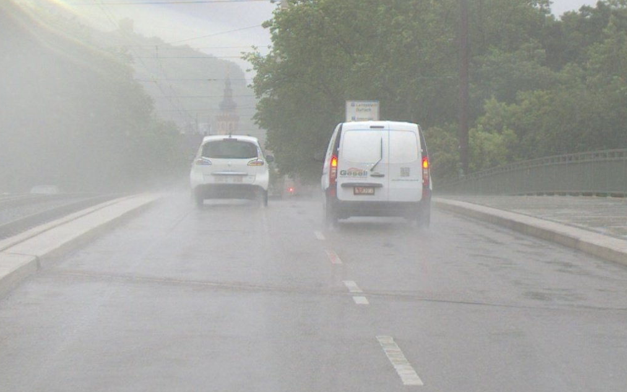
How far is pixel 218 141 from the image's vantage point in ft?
157

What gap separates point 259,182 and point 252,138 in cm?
101

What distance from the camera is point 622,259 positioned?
26.0m

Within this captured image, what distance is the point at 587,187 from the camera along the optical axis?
2405 inches

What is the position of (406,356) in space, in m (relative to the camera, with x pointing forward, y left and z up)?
(14.39, -0.63, -1.07)

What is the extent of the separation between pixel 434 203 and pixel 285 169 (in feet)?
46.1

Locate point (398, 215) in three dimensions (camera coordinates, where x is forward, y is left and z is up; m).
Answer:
(34.30, -1.37, -0.32)

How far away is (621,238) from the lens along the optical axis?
28.2 meters

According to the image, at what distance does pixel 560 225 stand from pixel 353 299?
13.6 metres

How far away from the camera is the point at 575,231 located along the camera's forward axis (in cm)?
3063

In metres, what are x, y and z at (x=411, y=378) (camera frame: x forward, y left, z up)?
(13.24, -0.61, -1.12)

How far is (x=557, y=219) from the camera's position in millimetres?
34897

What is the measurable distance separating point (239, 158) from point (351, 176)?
13591mm

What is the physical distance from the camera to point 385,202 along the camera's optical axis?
34.1m

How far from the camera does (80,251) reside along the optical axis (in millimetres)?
24928

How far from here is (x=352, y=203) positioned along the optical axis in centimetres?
3384
